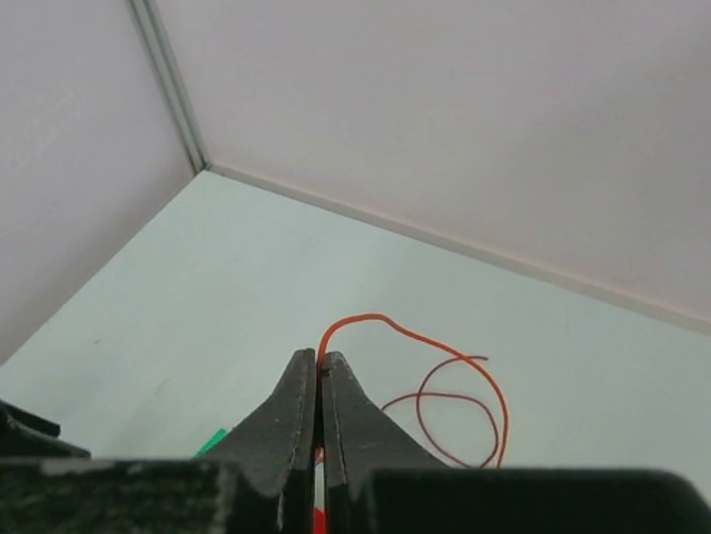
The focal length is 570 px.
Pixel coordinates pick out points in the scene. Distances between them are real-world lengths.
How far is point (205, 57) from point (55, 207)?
1.068 ft

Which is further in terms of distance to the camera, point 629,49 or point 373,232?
point 373,232

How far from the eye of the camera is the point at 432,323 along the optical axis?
77.2cm

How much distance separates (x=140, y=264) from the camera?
2.945ft

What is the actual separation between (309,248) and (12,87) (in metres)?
0.462

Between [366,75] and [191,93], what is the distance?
354 millimetres

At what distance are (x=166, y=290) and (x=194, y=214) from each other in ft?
0.545

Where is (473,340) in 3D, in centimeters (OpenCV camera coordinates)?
(15.4, 9.7, 74.9)

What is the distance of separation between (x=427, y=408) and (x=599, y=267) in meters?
0.306

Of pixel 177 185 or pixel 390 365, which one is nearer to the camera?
pixel 390 365

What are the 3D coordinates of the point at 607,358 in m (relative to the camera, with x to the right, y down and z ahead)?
(0.314, 0.114, 0.715)

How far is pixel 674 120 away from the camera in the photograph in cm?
60.0

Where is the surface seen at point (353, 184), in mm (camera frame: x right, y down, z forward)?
(-4, -129, 904)

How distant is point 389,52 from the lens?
710mm

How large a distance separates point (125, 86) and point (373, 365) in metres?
0.584

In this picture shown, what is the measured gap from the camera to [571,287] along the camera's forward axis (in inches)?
31.31

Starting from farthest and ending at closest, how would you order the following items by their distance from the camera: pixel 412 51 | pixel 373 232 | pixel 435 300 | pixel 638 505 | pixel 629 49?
1. pixel 373 232
2. pixel 435 300
3. pixel 412 51
4. pixel 629 49
5. pixel 638 505

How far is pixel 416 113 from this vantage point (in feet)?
2.466

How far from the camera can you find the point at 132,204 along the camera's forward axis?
0.971m

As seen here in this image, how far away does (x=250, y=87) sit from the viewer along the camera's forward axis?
86.9cm

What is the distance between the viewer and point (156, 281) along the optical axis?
34.25 inches

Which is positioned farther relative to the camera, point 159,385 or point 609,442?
point 159,385

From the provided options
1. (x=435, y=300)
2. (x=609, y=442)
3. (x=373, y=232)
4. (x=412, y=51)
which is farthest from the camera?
(x=373, y=232)
